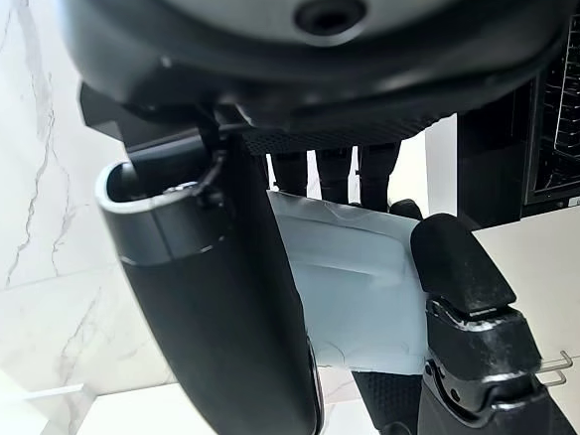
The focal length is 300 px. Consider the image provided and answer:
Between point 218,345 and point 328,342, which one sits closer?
point 218,345

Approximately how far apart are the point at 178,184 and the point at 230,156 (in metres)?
0.014

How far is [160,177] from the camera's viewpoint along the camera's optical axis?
0.218 feet

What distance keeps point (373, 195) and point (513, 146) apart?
380 mm

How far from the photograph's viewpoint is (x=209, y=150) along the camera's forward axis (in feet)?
0.218

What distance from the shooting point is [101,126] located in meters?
0.064

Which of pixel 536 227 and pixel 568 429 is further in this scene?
pixel 536 227

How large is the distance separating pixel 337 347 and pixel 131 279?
3.26 inches

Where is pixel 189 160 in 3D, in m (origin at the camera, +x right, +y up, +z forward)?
(-0.022, 0.013, 0.066)

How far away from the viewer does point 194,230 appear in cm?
6.6

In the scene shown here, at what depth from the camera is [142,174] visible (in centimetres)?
6.6

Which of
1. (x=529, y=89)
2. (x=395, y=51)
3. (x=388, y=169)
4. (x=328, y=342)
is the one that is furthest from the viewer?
(x=529, y=89)

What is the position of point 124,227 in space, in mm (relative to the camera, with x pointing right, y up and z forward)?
(-36, -2, 65)

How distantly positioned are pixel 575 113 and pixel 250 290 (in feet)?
1.752

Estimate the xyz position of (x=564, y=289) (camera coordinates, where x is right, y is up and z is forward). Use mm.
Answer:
(500, -131, 535)

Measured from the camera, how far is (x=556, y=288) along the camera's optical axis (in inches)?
21.00

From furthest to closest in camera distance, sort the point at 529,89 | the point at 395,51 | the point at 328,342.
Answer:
the point at 529,89
the point at 328,342
the point at 395,51

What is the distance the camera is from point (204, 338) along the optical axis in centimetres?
7.6

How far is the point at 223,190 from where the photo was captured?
2.69 inches

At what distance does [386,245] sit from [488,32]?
84 millimetres

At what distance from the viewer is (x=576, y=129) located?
1.338ft

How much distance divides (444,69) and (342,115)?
0.019m
